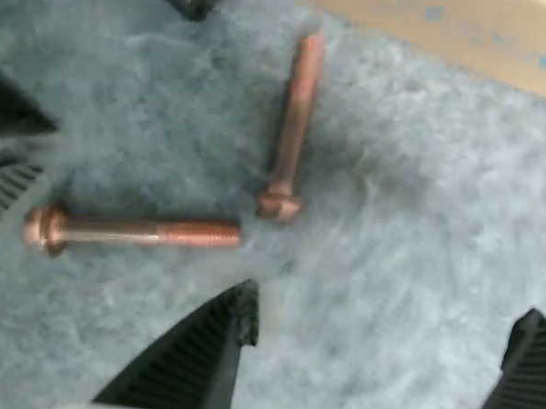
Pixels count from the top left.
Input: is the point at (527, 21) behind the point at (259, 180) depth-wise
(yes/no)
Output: No.
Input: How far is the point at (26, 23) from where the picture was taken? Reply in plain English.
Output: The camera sees the point at (26, 23) at a depth of 6.3 inches.
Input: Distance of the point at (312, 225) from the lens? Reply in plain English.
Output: Relative to the camera, the point at (312, 225) sits at a depth of 6.3 inches.
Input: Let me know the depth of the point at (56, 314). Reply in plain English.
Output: The depth of the point at (56, 314) is 6.2 inches.
